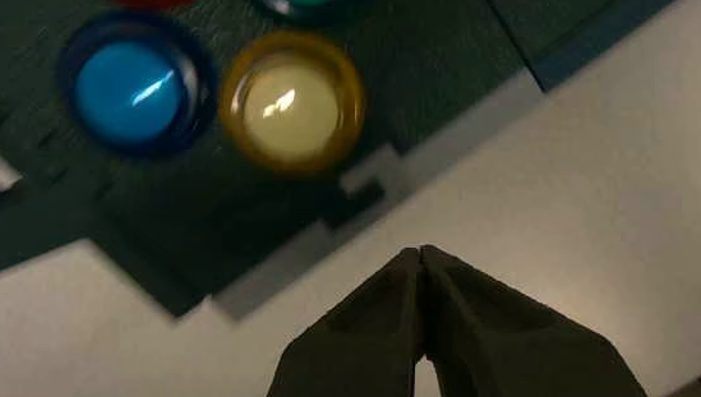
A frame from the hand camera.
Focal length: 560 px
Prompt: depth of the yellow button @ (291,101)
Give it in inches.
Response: 4.9

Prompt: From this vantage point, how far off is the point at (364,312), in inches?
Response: 3.8

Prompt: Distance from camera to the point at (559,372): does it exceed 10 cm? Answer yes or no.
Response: no

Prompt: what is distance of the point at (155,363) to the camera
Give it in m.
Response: 0.255

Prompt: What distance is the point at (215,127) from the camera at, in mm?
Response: 134

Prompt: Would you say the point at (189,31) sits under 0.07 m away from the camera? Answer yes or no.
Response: no

